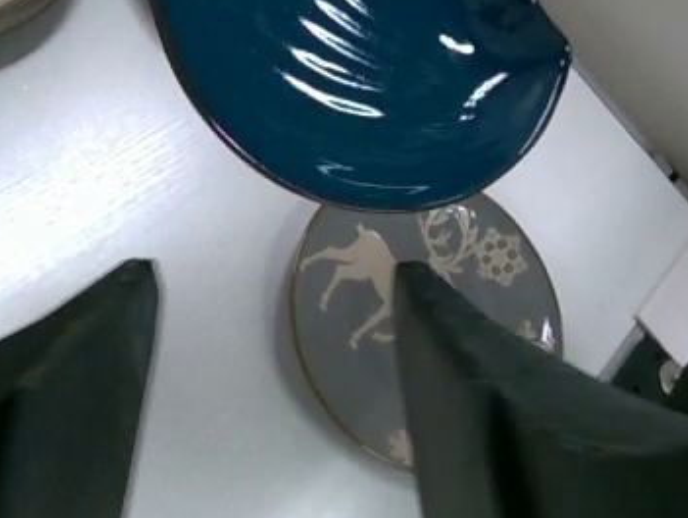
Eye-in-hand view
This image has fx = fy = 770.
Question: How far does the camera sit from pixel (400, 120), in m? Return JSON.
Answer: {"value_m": 0.252}

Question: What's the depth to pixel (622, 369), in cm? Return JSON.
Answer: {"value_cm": 60.7}

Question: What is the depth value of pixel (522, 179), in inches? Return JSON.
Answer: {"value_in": 24.7}

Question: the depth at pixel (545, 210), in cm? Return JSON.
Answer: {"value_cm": 62.8}

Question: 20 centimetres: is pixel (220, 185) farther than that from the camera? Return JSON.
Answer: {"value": true}

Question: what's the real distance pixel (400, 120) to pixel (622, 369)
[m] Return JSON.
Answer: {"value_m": 0.425}

